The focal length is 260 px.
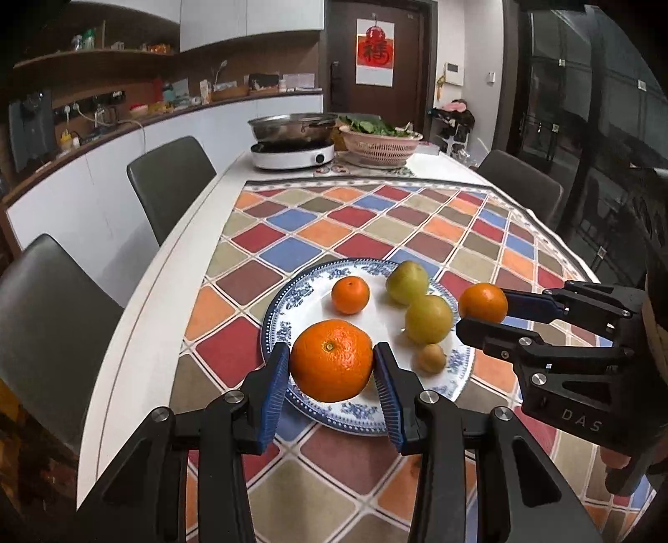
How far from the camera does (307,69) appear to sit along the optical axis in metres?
1.438

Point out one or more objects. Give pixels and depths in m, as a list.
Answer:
- counter (175, 267): 0.341 m

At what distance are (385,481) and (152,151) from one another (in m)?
0.887

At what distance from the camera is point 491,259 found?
362 mm

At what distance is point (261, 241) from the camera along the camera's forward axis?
38.8 cm

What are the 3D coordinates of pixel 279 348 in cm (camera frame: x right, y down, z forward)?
(-2.3, 2.8, 10.9)

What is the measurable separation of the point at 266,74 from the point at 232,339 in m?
2.043

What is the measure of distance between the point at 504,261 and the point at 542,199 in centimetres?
43.6

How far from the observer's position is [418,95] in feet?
5.783

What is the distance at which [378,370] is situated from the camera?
0.103 meters

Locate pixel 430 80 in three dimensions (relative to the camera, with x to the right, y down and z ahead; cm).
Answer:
(84.0, -172.5, 154.0)

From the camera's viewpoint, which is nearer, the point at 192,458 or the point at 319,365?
the point at 319,365

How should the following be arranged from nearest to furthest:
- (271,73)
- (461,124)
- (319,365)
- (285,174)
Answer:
(319,365) → (285,174) → (271,73) → (461,124)

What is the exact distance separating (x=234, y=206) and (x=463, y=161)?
185.9 cm

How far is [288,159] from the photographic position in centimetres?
60.4

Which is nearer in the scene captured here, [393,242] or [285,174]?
[393,242]

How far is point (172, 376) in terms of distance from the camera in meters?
0.211

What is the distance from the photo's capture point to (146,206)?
1.740ft
